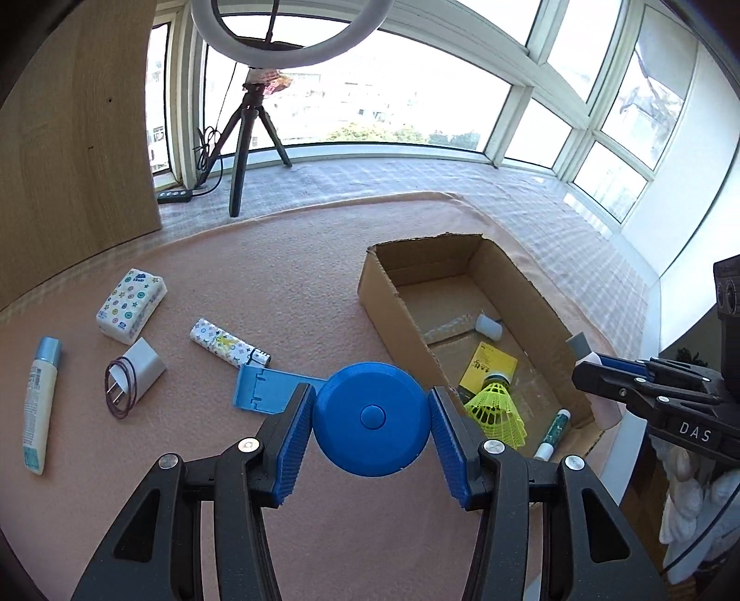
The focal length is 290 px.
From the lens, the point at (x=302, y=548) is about 146 mm away.
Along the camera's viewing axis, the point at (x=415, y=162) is 627 mm out.
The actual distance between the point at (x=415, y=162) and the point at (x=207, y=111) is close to 491 mm.
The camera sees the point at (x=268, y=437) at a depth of 81 mm.
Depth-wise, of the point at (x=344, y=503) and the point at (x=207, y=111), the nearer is the point at (x=344, y=503).
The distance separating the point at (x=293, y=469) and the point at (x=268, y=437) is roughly 13 mm.
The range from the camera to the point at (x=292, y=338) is 253 mm.
